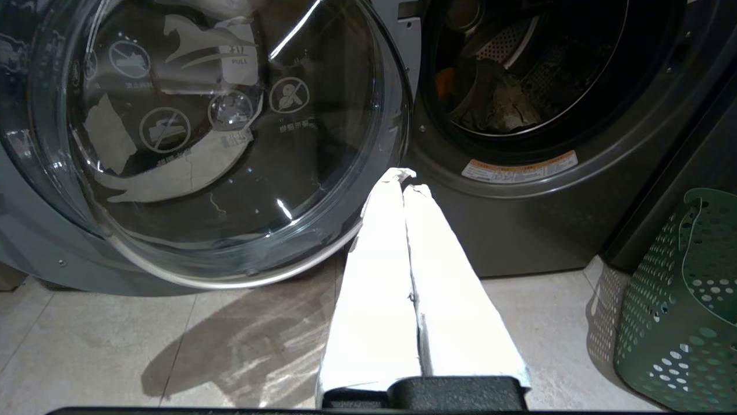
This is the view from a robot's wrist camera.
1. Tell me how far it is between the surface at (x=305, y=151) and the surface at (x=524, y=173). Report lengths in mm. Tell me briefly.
About 445 mm apart.
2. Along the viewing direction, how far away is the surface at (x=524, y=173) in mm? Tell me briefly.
It's roughly 774 mm from the lens.
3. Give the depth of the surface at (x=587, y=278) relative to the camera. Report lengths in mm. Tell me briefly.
Approximately 995 mm.
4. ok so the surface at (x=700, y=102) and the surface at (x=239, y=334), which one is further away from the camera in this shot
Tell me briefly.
The surface at (x=239, y=334) sits farther back.
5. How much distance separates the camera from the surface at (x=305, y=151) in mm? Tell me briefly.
Looks like 702 mm.
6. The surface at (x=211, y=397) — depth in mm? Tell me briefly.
Roughly 742 mm from the viewpoint.
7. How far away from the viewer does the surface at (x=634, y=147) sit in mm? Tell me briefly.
Depth: 732 mm.
